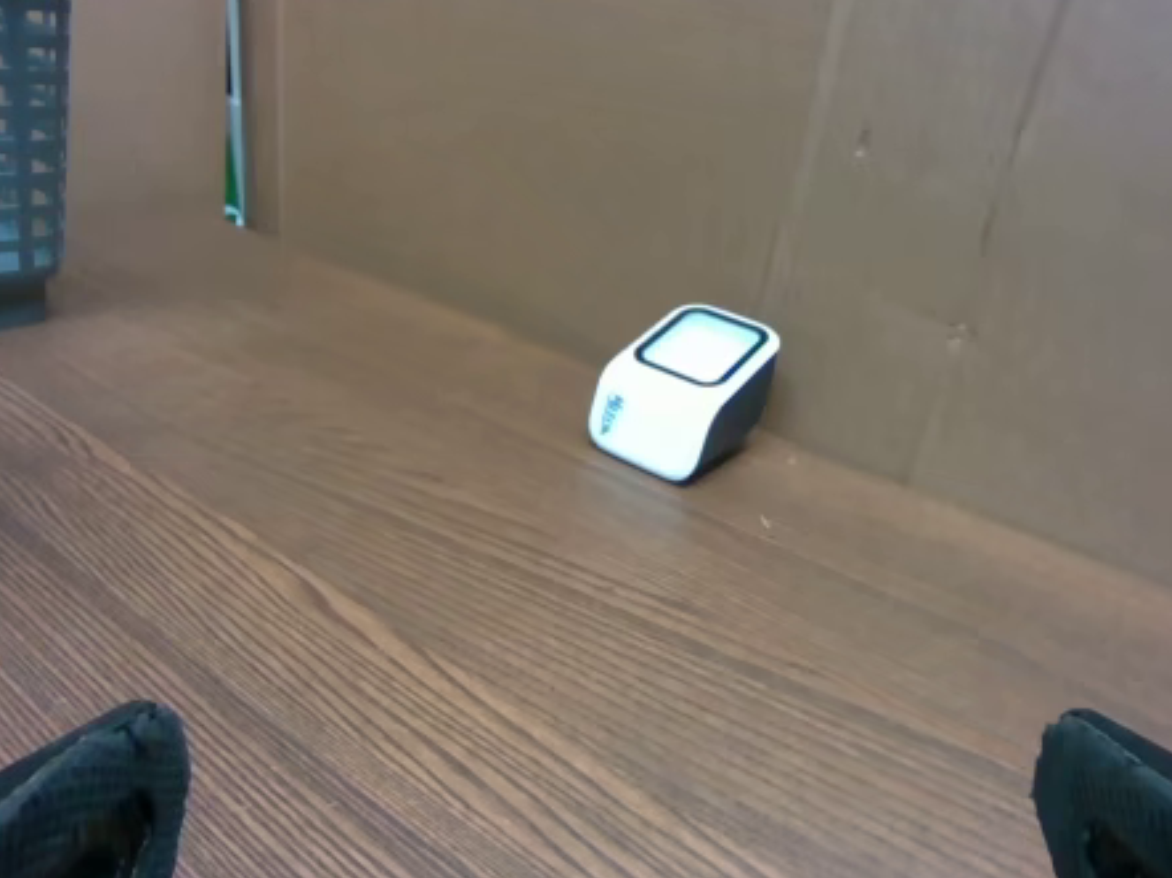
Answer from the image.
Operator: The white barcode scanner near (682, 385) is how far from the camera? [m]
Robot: 0.568
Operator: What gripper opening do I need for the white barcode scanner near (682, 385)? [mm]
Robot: 112
